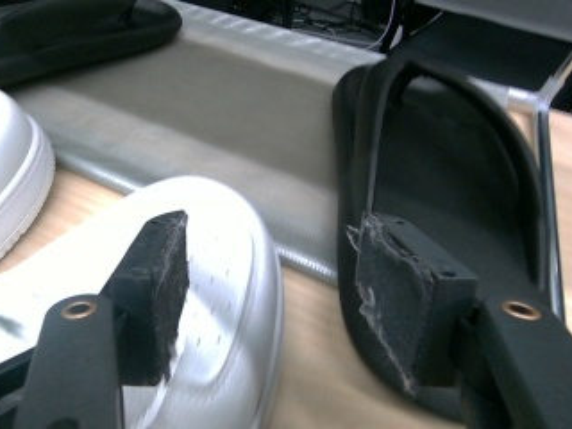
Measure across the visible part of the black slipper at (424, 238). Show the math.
Actual size ≈ 9.3 cm
Edges: (339, 241), (544, 234)
Size in the image = √((544 - 339)² + (241 - 234)²) = 205 px
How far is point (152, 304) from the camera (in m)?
0.071
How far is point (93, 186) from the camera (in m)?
0.239
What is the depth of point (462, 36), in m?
0.988
